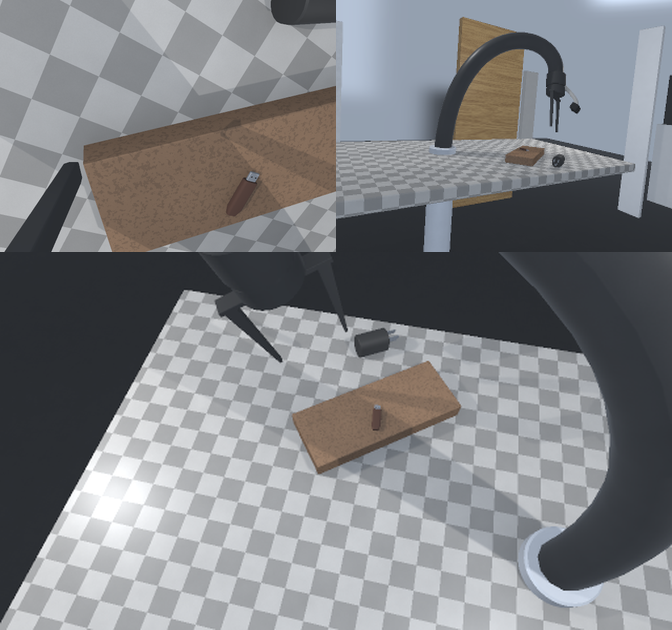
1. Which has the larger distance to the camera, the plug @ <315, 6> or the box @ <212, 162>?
the box
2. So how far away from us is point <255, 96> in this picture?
20.9 cm
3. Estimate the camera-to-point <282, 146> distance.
20.2 cm
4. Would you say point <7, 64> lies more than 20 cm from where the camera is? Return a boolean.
false
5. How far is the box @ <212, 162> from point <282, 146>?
5.5 cm
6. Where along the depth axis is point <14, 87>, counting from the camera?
16.5 cm
